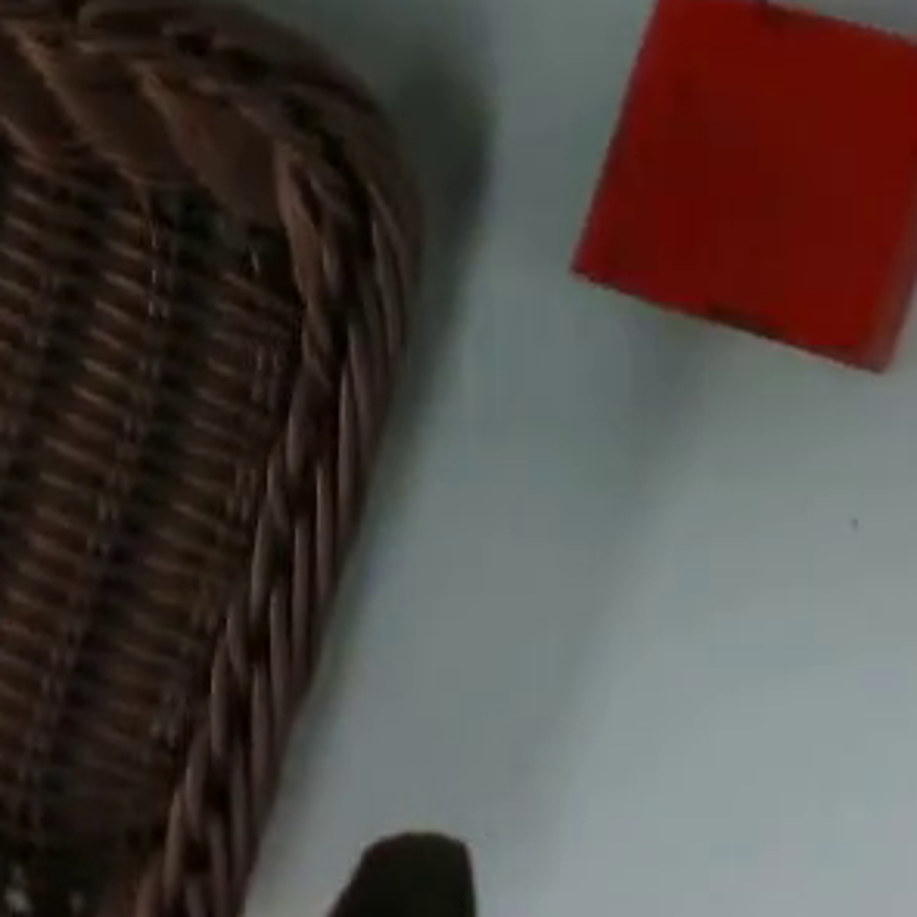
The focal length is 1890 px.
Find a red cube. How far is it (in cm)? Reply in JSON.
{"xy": [784, 153], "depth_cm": 29.3}
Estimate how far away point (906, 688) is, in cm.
33.3
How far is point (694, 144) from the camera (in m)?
0.297
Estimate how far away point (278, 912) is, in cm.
36.3
